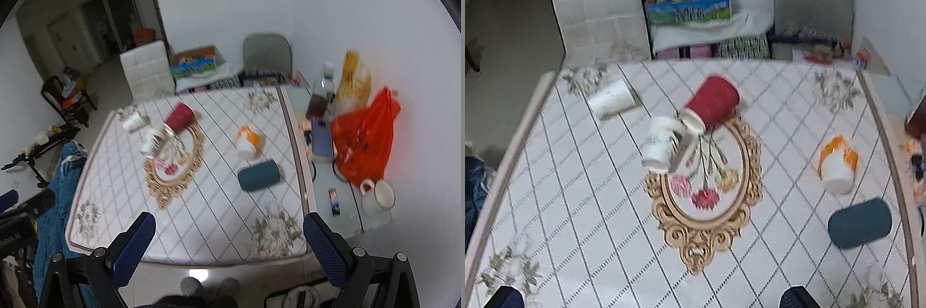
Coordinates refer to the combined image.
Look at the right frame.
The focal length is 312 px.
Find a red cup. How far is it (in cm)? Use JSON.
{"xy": [711, 102], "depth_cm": 61.0}
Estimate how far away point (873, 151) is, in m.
0.591
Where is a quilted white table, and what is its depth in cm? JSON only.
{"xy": [596, 258], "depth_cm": 55.8}
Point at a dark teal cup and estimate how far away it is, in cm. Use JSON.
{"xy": [861, 221], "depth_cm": 45.6}
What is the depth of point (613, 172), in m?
0.646
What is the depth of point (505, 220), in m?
0.623
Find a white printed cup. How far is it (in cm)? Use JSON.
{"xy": [660, 145], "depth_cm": 59.3}
